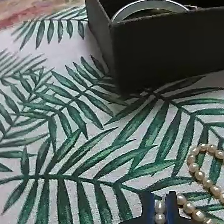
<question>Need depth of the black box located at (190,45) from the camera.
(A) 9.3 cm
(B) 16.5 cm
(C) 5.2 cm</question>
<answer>(B)</answer>
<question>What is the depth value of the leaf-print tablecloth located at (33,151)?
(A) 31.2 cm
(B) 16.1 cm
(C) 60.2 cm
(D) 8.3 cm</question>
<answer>(B)</answer>
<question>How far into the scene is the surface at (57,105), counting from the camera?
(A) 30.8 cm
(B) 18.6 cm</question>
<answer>(B)</answer>
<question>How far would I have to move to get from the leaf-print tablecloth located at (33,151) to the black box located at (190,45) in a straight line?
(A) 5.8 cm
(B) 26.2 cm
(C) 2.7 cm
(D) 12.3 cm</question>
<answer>(D)</answer>
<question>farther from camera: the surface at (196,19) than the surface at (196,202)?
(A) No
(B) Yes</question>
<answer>(B)</answer>
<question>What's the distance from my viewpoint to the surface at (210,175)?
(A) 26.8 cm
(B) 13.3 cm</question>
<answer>(B)</answer>
